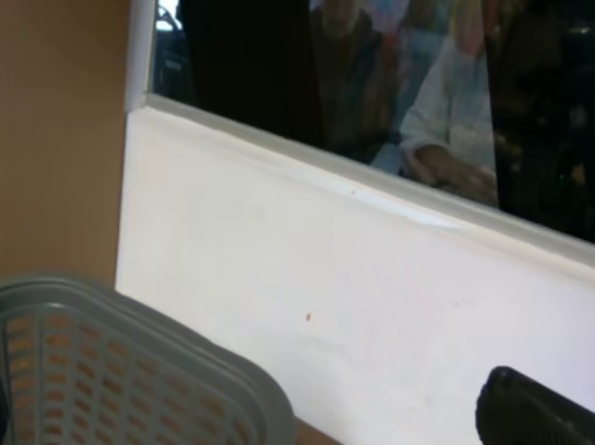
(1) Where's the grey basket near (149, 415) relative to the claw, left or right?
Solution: left
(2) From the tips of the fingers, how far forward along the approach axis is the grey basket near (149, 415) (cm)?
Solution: 26.3
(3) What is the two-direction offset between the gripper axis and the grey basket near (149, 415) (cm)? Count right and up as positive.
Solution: [-8.3, -29.4]
